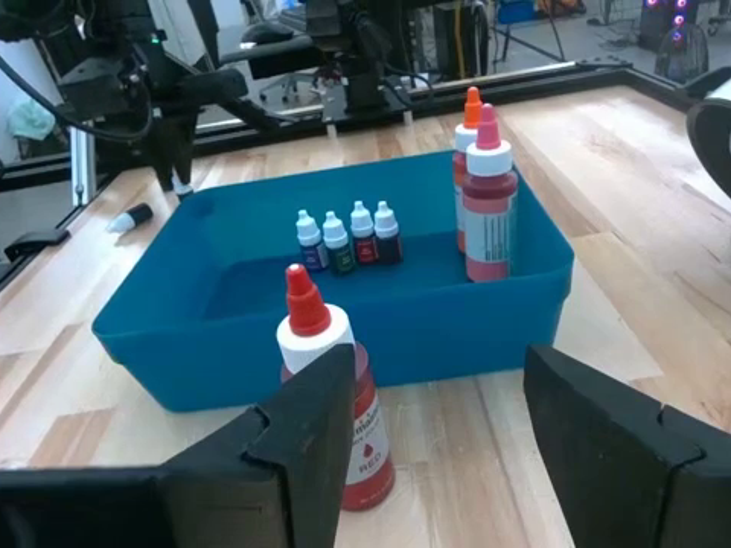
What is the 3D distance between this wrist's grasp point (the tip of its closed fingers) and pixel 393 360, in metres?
0.159

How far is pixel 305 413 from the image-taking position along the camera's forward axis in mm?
74

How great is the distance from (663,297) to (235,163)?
0.547m

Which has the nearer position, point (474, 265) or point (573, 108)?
point (474, 265)

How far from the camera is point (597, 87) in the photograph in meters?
0.694

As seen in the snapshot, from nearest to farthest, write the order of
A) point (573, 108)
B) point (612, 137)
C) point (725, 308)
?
point (725, 308), point (612, 137), point (573, 108)

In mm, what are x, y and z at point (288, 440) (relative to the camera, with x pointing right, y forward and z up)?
(-10, 66, -22)

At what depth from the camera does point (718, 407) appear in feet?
0.767

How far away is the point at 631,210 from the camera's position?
398mm

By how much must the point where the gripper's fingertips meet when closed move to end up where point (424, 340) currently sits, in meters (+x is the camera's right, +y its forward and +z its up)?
(0.015, 0.147, -0.015)

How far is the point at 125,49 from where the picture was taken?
43.4cm

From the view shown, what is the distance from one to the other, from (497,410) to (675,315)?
0.131 meters

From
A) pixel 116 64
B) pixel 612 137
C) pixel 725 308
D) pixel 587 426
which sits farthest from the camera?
pixel 612 137

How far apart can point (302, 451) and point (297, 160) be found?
1.990ft

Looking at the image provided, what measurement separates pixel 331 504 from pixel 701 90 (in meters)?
0.640

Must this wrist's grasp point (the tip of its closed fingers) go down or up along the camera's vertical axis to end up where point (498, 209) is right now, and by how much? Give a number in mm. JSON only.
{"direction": "up", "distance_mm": 59}

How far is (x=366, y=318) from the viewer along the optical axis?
0.805 feet

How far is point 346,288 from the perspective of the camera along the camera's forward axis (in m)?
0.374

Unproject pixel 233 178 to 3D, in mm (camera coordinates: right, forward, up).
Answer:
(-163, 627, 119)

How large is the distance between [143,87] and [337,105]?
33.1 centimetres

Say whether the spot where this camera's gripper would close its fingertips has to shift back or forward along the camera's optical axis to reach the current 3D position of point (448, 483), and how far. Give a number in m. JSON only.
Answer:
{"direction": "forward", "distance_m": 0.119}

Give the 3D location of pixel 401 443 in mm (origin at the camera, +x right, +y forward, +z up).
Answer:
(18, 251, -86)

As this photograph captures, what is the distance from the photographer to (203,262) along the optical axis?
0.401m

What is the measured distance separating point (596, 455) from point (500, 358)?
0.648 ft

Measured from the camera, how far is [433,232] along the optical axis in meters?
0.415

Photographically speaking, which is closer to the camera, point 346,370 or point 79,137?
point 346,370

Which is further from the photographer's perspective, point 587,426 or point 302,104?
point 302,104
